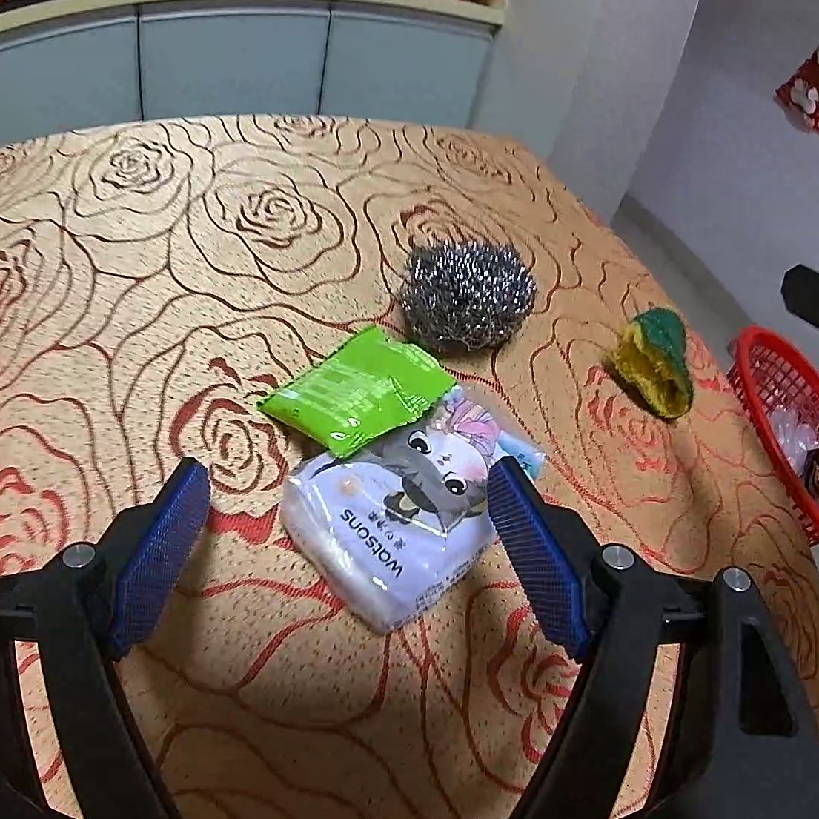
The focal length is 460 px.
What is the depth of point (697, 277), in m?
1.628
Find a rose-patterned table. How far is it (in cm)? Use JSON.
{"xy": [50, 316], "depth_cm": 18.0}
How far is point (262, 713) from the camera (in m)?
0.097
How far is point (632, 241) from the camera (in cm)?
172.7
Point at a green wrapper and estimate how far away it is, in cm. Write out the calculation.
Location: (357, 391)
Endpoints: (302, 433), (425, 351)
Apparent span = sqrt((425 - 302)**2 + (433 - 351)**2) = 148 px
Physical span ~ 4.8 cm
Distance = focal length * physical span / apparent span = 460 * 4.8 / 148 = 14.9 cm
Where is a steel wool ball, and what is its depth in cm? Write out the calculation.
Location: (466, 293)
Endpoints: (463, 240), (472, 351)
Apparent span = sqrt((472 - 463)**2 + (351 - 240)**2) = 111 px
Physical span ~ 4.6 cm
Distance = focal length * physical span / apparent span = 460 * 4.6 / 111 = 19.1 cm
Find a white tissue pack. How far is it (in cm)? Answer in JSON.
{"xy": [390, 525], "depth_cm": 11.5}
